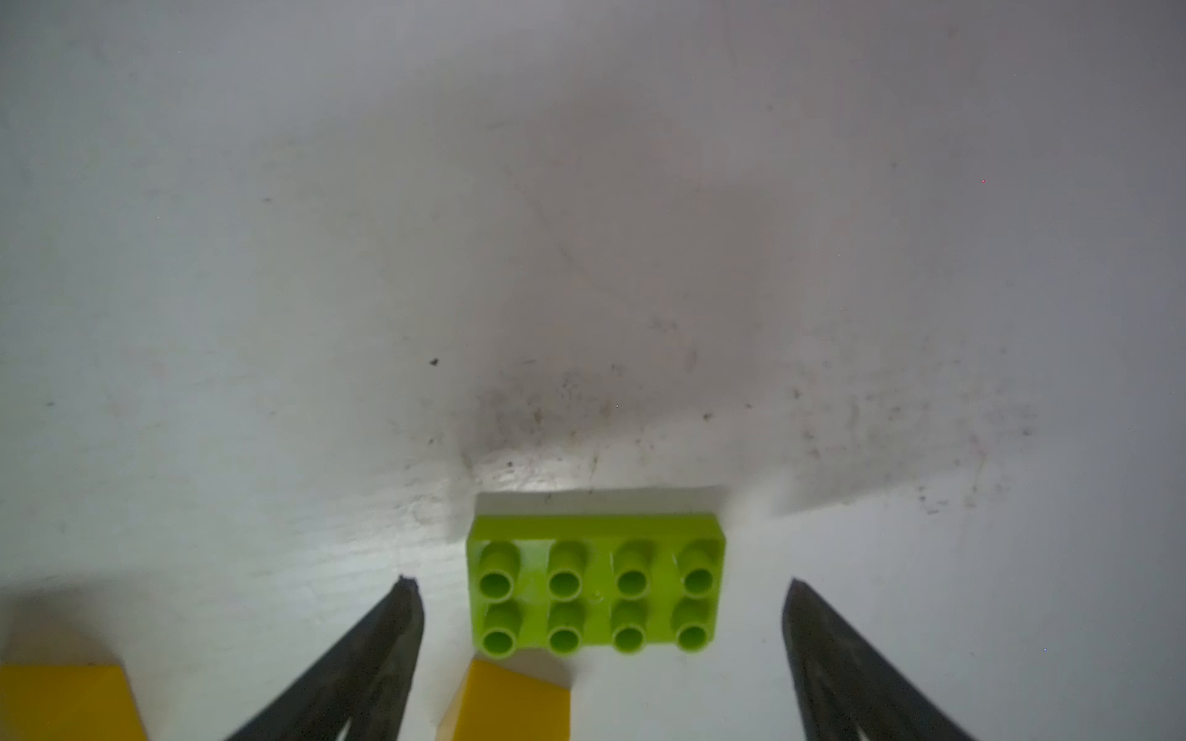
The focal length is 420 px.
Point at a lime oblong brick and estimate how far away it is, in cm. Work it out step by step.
Position in the image: (596, 585)
Opposite edges: (469, 583), (720, 588)
Size in pixels = sqrt((720 - 469)**2 + (588 - 583)**2) = 251 px
Actual size ~ 6.2 cm
Distance from the camera = focal length * actual size / size in pixels = 420 * 6.2 / 251 = 10.4 cm
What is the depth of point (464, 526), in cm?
11.3
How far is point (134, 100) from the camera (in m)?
0.081
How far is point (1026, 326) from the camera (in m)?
0.106
